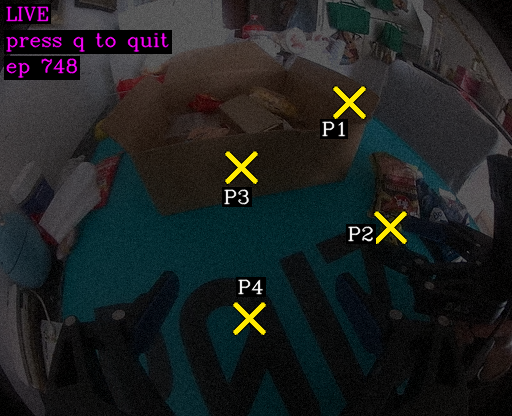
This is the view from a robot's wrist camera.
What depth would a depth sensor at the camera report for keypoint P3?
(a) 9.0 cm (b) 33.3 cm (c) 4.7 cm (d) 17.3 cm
(d)

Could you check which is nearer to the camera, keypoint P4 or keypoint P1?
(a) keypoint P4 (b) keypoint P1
(a)

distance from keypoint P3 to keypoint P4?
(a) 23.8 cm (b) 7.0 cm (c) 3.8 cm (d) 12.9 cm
(d)

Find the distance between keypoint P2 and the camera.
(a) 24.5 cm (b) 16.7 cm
(b)

